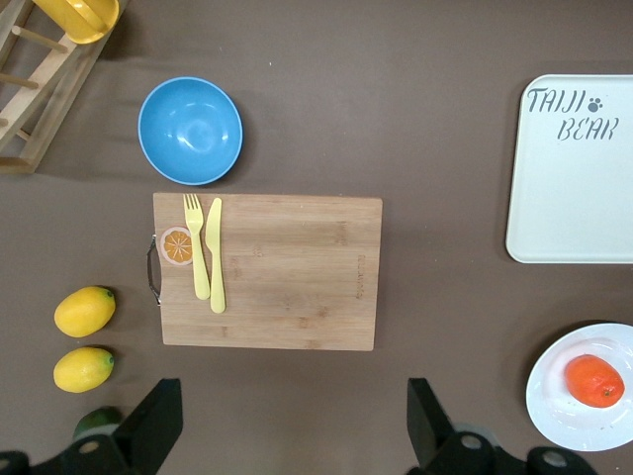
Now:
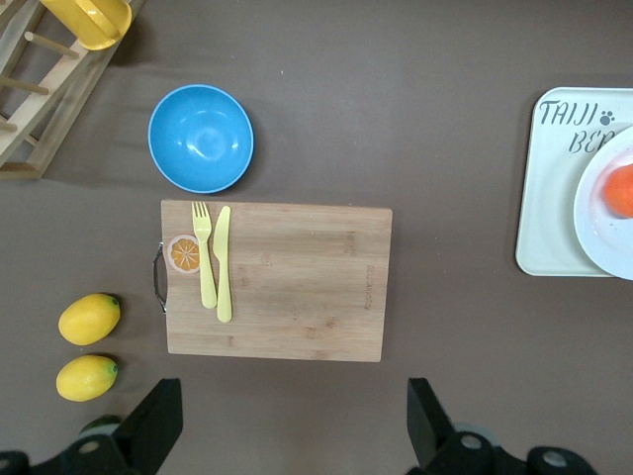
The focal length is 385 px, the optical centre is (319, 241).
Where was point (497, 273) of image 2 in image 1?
[488, 261]
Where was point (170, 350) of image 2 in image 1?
[165, 342]
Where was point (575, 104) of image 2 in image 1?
[563, 91]
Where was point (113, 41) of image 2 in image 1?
[101, 34]
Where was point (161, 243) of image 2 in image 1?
[154, 236]
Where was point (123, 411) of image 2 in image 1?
[120, 402]
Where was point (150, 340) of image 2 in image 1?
[145, 332]
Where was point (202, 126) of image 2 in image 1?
[192, 118]
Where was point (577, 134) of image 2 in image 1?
[565, 121]
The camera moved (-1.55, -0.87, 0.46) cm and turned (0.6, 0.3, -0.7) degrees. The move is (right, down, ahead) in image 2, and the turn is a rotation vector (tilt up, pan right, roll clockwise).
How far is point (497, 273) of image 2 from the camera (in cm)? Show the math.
Match in image 1: (488, 261)
Lens distortion: small
Without the rotation = (488, 261) rotated by (-0.6, -0.3, 0.7) degrees = (485, 267)
Disparity in x = 485 - 497 = -12 px
Pixels from centre = 485 - 319 = 166 px
Depth = (focal length * move right - pixels from centre * move ahead) / disparity = (385 * (-1.55) - 166 * 0.46) / (-12) = (-596.75 - 76.36) / (-12) = -673.11 / (-12) = 56.1 cm
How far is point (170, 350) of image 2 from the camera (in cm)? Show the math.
Match in image 1: (165, 342)
Lens distortion: small
Without the rotation = (165, 342) rotated by (-0.6, -0.3, 0.7) degrees = (161, 345)
Disparity in x = 161 - 170 = -9 px, too small to triangulate
Estimated depth ~ 58.8 cm
